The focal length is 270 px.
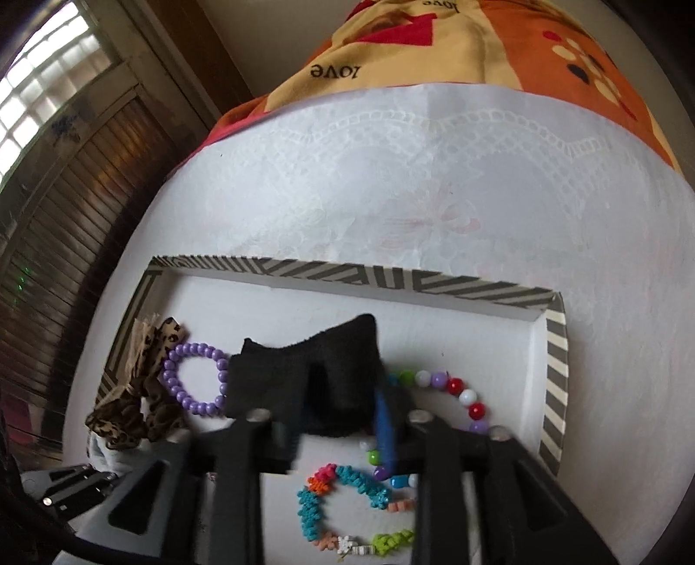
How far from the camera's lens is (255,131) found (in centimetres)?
23.5

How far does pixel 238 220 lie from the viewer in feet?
0.734

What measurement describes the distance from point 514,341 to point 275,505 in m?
0.173

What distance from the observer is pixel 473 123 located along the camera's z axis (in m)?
0.144

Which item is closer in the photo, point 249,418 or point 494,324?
point 249,418

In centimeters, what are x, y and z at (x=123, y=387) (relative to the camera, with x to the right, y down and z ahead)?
(-18.5, 7.9, 16.7)

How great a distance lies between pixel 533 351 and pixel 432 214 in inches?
4.13

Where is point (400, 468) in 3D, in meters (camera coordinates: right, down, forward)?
(0.019, 0.050, 0.065)

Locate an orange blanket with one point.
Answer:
[478, 39]

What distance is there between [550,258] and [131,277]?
0.446 meters

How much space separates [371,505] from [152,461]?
10.7 centimetres

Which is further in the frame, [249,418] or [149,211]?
[149,211]

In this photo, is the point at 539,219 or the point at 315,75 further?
the point at 315,75

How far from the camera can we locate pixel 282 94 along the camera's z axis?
0.738ft

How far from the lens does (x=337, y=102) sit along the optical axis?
0.196 m

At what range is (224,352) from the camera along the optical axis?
183 mm

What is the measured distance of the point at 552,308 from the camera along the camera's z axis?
104mm

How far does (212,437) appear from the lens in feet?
0.228
